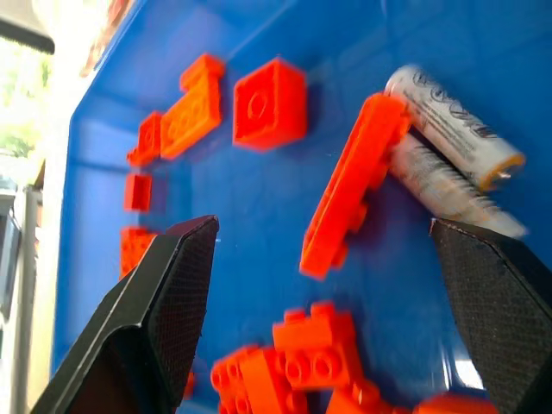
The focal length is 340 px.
### Tell me how far into the scene the flat orange brick at pixel 354,185 sits, measured from the camera. In centimetres, please. Number only.
12.3

### I want to know how far pixel 325,154 is from the camera. In centimetres, please. Number only.
15.6

### Which sits further from the lens, pixel 390,380 or pixel 253,219?
pixel 253,219

